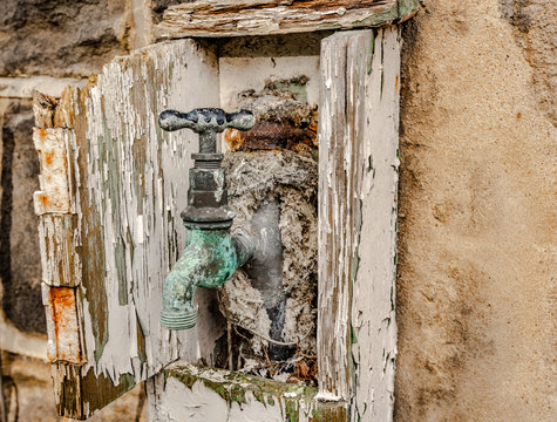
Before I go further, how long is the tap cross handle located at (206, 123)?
Roughly 62 millimetres

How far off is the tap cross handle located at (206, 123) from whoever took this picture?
Roughly 570 millimetres

